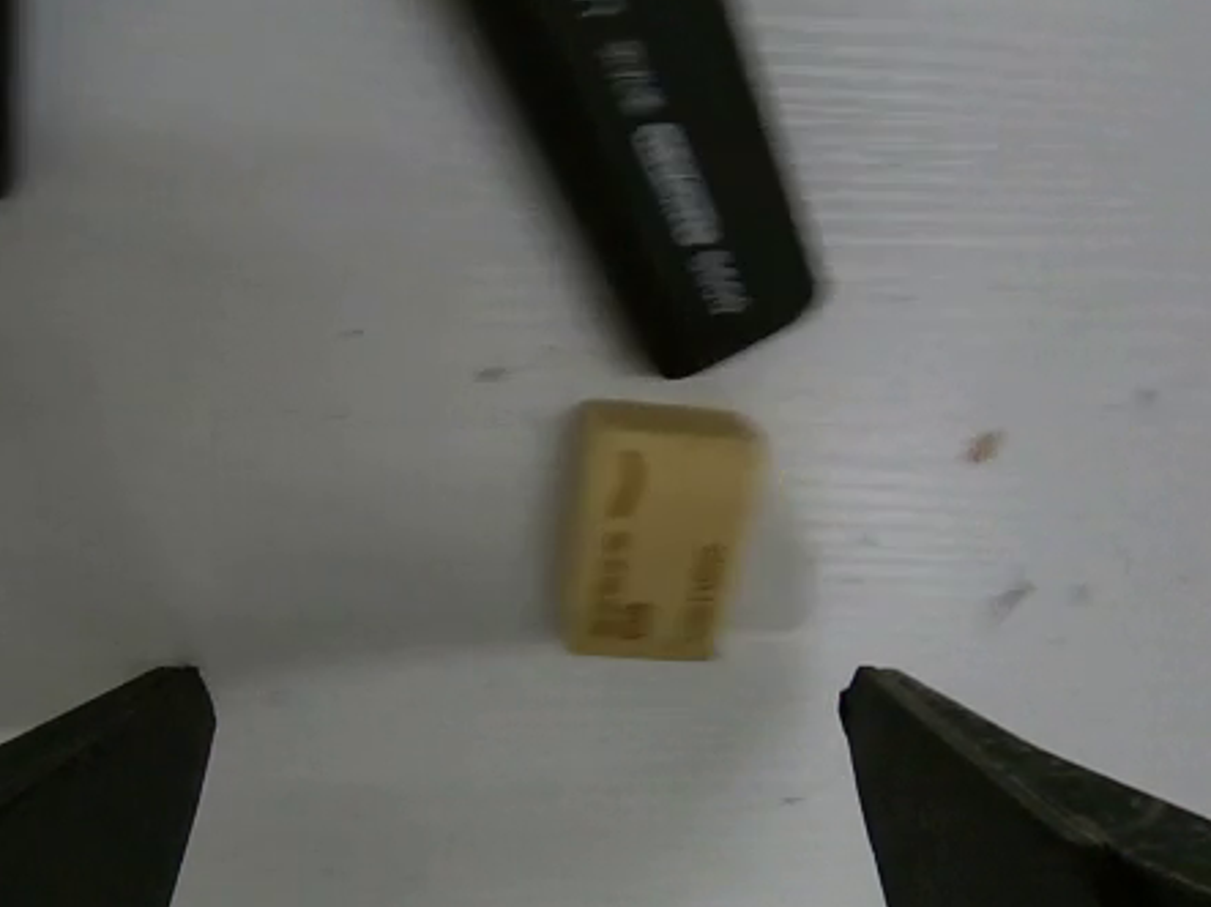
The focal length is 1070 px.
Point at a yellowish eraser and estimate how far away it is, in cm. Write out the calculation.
Position in the image: (665, 476)
Edge pixels: (646, 657), (674, 407)
Size in the image = sqrt((674 - 646)^2 + (657 - 407)^2) = 252 px
Real size: about 3.3 cm
Distance from the camera = focal length * real size / size in the image = 1070 * 3.3 / 252 = 14.0 cm
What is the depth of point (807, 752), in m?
0.17
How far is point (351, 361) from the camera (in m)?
0.13
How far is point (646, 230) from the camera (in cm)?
11.8
